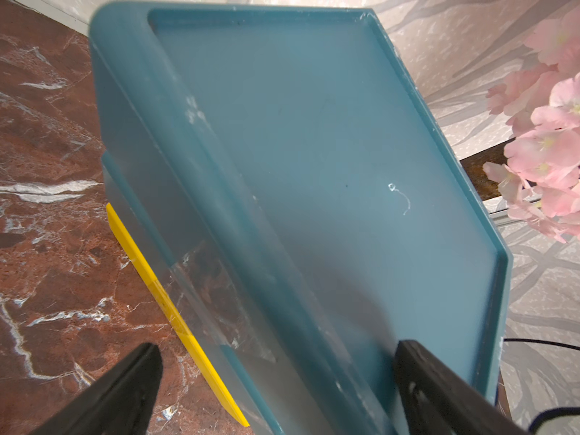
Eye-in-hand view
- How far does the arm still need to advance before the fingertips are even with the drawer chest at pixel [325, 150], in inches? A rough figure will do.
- 2in
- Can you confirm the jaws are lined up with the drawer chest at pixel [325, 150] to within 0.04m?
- Nope
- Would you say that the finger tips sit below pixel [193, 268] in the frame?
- Yep
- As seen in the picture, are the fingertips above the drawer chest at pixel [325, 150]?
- Nope
